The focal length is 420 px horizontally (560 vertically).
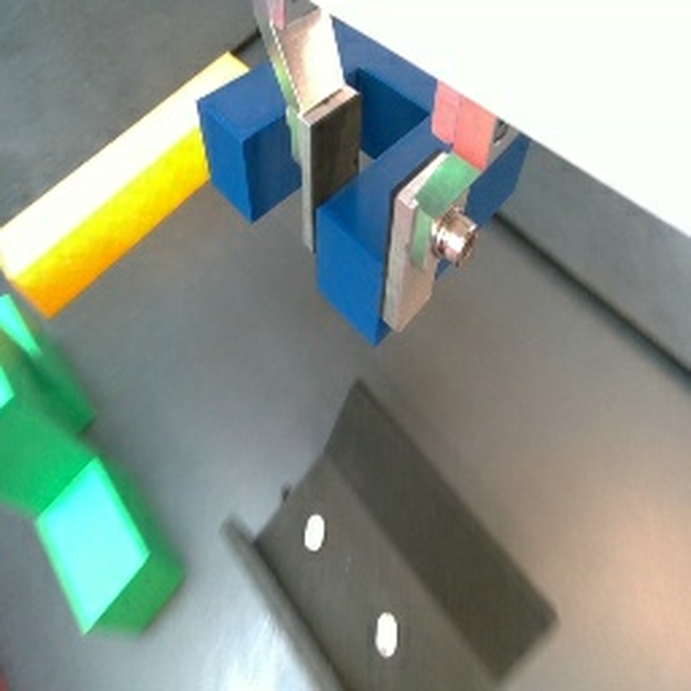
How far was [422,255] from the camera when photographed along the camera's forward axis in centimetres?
11.9

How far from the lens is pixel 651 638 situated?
201 millimetres

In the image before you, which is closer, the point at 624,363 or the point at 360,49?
the point at 360,49

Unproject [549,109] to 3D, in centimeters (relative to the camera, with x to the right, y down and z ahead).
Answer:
(3.4, -2.9, 6.7)

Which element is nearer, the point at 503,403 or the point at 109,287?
the point at 503,403

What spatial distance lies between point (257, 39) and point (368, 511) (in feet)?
1.147

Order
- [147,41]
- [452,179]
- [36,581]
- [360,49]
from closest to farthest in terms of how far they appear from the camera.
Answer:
[452,179], [360,49], [36,581], [147,41]

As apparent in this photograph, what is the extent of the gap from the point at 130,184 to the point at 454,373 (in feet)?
0.782

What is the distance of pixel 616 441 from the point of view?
23.6 cm

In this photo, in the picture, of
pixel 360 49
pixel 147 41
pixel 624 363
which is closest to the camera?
pixel 360 49

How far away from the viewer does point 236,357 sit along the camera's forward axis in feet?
0.897

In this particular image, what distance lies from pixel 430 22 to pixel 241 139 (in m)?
0.107

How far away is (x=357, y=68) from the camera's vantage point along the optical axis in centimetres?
19.7

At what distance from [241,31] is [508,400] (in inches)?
13.44

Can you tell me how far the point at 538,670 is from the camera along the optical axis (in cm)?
19.9

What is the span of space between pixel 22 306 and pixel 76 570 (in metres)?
0.187

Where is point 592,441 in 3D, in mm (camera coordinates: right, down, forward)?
(144, 39, 237)

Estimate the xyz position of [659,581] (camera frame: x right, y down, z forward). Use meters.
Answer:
(0.161, 0.087, 0.209)

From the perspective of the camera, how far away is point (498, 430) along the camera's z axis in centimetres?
24.4

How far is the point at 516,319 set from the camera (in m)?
0.270

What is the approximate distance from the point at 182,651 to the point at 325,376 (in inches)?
5.31

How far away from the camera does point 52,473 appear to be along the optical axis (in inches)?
7.52

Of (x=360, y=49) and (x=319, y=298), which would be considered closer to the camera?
(x=360, y=49)
